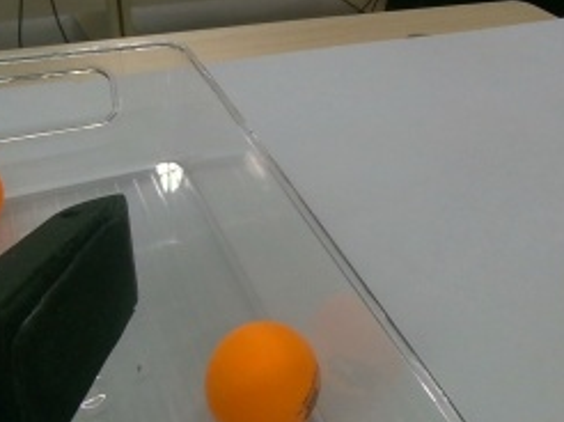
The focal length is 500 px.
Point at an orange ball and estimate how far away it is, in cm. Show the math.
Position in the image: (262, 372)
Edge pixels: (207, 383), (317, 383)
Apparent size = 317 - 207 = 110 px
Real size ≈ 3.8 cm
Distance from the camera = focal length · real size / apparent size = 500 · 3.8 / 110 = 17.3 cm
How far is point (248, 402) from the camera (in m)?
0.16
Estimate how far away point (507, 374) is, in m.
0.22
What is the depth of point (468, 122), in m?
0.38
